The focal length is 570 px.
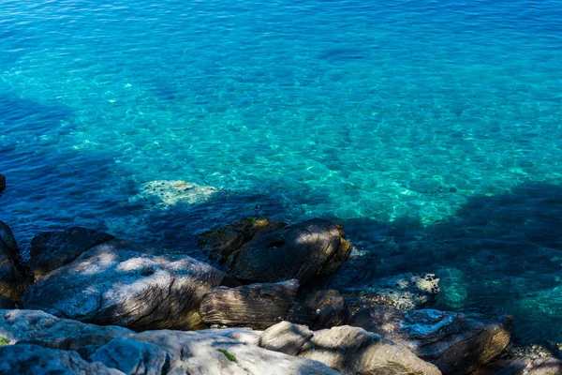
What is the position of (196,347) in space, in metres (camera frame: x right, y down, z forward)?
(-1.45, 2.73, 9.80)

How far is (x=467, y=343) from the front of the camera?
14375mm

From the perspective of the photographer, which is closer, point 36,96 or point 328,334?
point 328,334

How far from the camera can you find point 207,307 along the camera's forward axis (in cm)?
1533

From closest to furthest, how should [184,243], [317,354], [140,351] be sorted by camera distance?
[140,351] → [317,354] → [184,243]

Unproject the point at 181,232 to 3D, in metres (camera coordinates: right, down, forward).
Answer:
(-3.79, 1.72, 21.75)

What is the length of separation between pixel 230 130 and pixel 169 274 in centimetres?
1600

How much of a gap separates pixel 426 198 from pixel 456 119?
8.26m

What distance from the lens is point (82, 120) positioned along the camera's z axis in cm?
3238

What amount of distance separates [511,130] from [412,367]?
20.1 metres

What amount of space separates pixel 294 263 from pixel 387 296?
304cm

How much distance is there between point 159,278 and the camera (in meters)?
15.3

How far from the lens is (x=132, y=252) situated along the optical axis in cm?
1706

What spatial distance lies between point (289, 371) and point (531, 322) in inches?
397

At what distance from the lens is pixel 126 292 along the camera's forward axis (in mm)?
14602

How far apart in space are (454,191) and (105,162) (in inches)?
647

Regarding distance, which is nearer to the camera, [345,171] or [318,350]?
[318,350]

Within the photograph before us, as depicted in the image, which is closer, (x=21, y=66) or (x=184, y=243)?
(x=184, y=243)

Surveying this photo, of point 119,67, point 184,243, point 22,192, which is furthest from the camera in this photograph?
point 119,67

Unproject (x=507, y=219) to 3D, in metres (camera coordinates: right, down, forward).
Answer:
(8.64, 1.23, 21.88)

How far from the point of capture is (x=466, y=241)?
20781 mm

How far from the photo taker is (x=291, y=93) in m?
34.2

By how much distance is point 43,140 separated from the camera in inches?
1185
